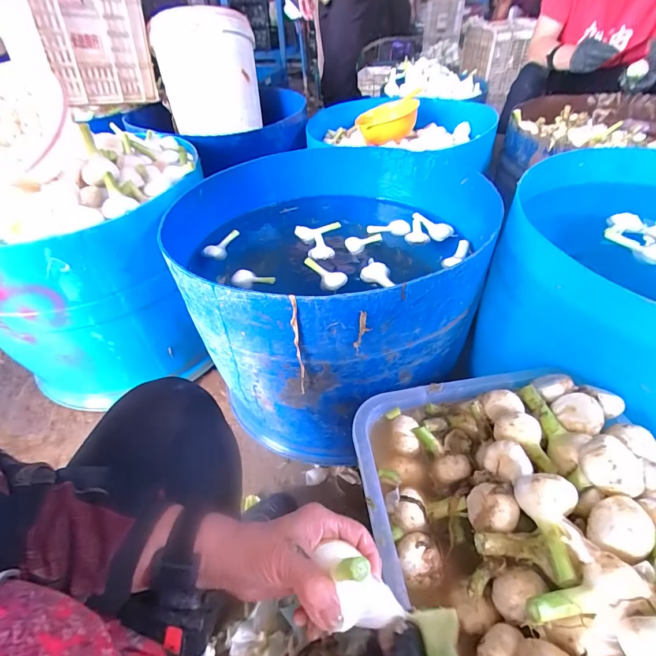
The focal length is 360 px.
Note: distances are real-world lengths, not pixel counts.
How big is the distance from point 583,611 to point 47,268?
809 millimetres

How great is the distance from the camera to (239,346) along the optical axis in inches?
21.48

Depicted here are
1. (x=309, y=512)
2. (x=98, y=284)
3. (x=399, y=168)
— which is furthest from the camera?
(x=399, y=168)

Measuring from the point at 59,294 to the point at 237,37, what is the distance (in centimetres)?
96.0

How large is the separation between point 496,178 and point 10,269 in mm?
1278

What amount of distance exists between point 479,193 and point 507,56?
1875mm

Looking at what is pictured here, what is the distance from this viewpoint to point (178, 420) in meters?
0.347

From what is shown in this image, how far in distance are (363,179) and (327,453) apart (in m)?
0.657

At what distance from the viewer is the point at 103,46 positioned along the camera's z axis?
1.061 metres

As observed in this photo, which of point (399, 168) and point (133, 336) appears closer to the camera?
point (133, 336)

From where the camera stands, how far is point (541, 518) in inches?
14.09

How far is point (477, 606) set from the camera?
35.3 cm

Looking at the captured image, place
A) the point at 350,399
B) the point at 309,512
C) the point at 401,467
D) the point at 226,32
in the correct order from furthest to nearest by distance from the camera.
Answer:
the point at 226,32
the point at 350,399
the point at 401,467
the point at 309,512

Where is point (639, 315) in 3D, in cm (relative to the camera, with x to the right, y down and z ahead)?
(38.0, -1.5, 43.9)

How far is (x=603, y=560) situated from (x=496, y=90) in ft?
8.040

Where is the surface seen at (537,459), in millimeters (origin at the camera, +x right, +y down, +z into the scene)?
(242, 152, 417)

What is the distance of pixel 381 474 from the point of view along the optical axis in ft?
1.501

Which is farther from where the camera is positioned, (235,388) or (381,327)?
(235,388)

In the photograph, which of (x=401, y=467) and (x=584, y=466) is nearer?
(x=584, y=466)

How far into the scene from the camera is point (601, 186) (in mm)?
795

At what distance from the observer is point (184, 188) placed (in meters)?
0.707

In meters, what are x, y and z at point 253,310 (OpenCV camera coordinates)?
(-0.098, -0.022, 0.475)

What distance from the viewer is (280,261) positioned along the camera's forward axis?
2.569 ft
